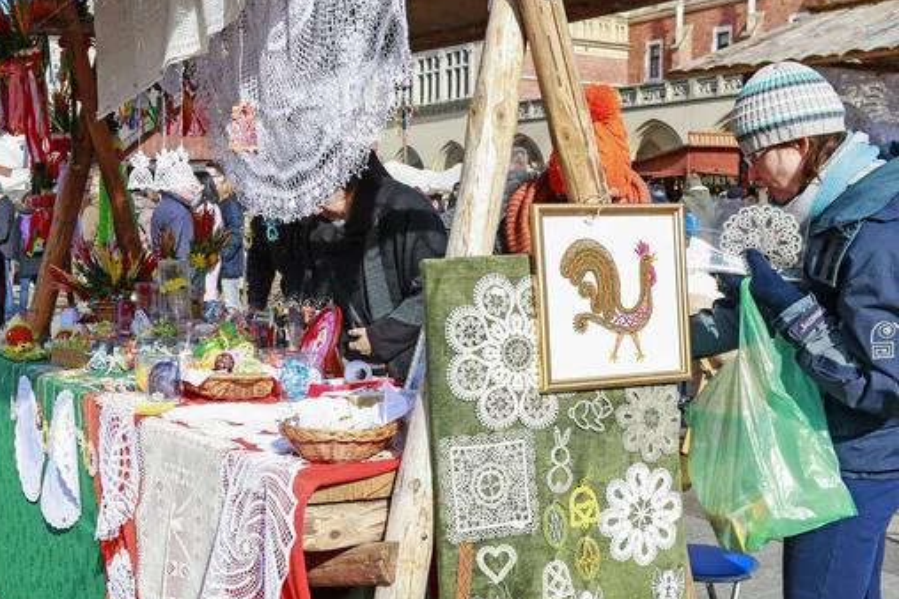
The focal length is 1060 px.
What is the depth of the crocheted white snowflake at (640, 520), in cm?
265.0
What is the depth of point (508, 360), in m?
2.475
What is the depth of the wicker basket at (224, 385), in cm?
345.7
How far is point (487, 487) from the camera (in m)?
2.463
